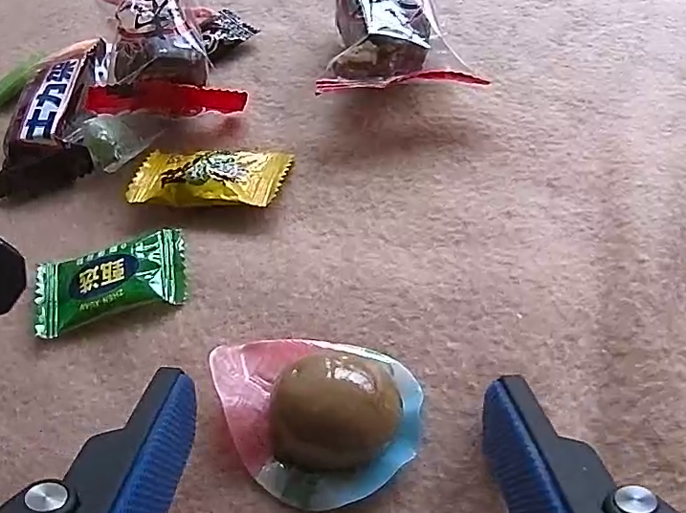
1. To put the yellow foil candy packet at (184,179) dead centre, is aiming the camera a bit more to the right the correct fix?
No.
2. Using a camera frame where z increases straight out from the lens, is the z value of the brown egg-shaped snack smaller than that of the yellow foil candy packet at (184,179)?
Yes.
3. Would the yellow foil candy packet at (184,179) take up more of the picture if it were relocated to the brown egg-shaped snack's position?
Yes.
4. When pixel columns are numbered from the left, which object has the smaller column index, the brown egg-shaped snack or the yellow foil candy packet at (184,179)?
The yellow foil candy packet.
